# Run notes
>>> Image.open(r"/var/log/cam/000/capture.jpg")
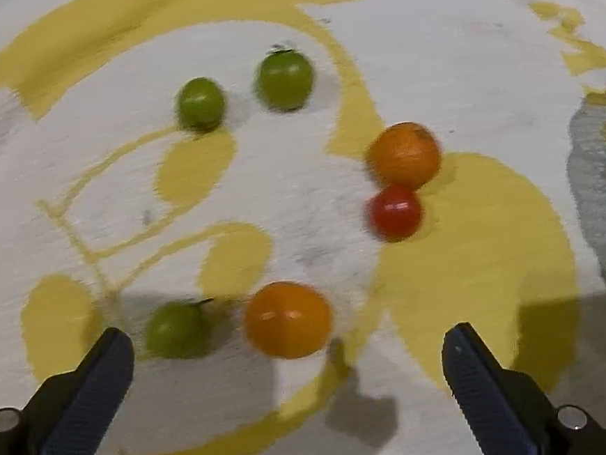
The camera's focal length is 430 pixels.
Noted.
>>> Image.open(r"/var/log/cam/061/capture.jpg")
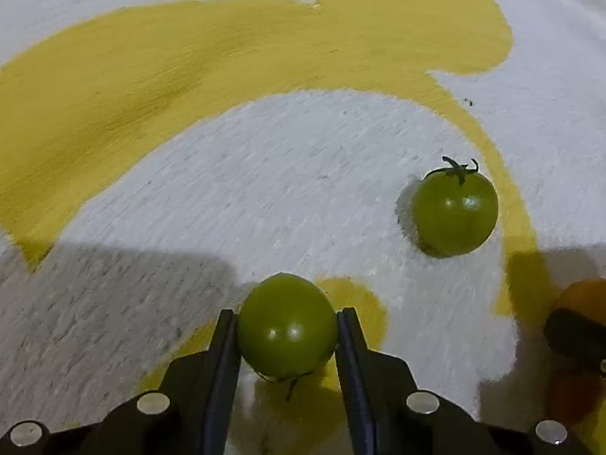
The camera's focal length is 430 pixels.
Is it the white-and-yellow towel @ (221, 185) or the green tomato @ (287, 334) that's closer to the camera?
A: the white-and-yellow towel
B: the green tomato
B: the green tomato

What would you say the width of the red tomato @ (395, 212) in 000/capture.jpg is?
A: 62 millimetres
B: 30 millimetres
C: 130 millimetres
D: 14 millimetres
B: 30 millimetres

